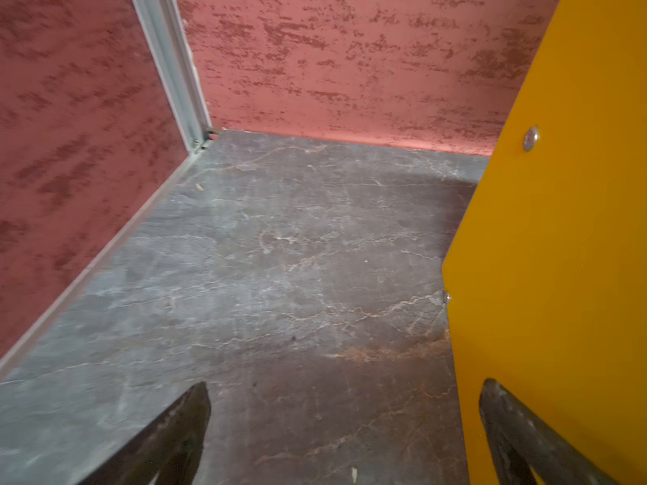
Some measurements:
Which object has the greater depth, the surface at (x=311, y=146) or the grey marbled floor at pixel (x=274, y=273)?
the surface at (x=311, y=146)

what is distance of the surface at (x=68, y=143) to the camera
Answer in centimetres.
28.7 centimeters

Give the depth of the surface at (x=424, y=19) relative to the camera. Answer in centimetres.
32.0 centimeters

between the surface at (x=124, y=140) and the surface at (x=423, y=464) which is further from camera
the surface at (x=124, y=140)

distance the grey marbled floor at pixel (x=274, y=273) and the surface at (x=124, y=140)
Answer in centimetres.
26.0 centimeters

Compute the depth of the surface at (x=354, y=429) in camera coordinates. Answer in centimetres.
17.0 centimeters

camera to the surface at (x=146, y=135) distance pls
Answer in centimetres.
38.2 centimeters

